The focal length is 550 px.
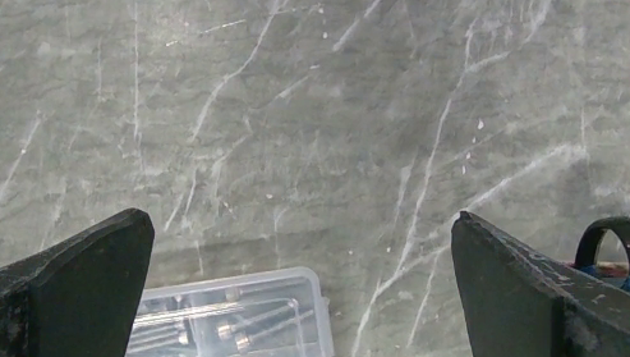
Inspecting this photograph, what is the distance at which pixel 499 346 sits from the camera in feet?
0.368

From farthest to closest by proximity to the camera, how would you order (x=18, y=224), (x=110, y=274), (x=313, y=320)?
(x=18, y=224), (x=313, y=320), (x=110, y=274)

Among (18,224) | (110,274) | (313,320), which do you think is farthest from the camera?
(18,224)

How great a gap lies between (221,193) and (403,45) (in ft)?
0.475

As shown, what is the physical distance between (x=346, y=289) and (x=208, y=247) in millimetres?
87

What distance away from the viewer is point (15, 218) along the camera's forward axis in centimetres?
33.3

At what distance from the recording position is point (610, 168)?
0.341 m

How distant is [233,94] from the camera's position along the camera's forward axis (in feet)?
1.110

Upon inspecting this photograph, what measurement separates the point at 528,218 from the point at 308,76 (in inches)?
6.35

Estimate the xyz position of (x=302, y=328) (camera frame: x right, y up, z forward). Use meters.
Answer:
(-0.007, -0.079, 0.298)

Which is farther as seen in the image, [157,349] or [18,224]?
[18,224]

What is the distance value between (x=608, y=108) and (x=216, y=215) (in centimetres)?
25.4

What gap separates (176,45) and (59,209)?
12.2 centimetres

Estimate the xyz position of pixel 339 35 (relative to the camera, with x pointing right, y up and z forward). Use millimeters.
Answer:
(15, 89, 341)

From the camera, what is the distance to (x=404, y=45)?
341 millimetres

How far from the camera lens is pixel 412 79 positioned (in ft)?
1.118

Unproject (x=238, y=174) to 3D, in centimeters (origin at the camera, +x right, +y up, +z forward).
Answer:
(-4.6, 0.3, 33.7)

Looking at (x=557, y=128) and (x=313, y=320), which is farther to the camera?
(x=557, y=128)

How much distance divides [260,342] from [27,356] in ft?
0.710

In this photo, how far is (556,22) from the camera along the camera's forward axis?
13.53 inches

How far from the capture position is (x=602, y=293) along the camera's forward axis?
0.296ft

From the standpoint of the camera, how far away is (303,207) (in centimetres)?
33.7

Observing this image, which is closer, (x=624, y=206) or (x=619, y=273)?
(x=619, y=273)
